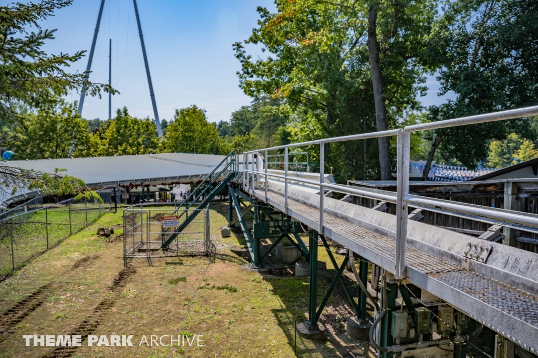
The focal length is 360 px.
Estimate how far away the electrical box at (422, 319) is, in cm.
377.9
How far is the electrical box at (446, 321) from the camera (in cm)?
359.0
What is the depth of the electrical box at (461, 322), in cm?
355.9
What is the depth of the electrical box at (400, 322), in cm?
380.7
